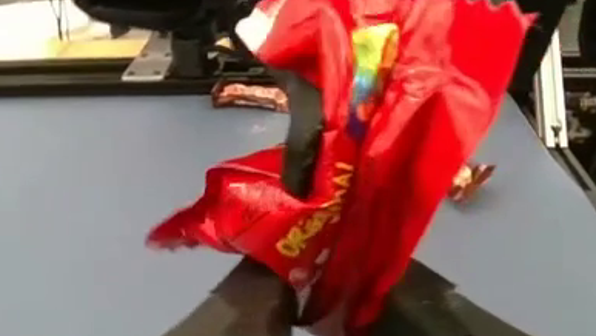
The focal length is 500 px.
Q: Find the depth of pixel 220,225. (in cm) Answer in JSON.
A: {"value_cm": 8.1}
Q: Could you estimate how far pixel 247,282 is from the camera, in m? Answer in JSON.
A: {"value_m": 0.077}
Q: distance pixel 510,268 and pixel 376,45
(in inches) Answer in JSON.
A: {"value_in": 12.9}
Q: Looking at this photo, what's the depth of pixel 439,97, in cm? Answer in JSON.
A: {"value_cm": 6.5}
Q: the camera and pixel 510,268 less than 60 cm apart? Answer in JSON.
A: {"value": true}
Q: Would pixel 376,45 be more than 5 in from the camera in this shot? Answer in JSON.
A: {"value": false}
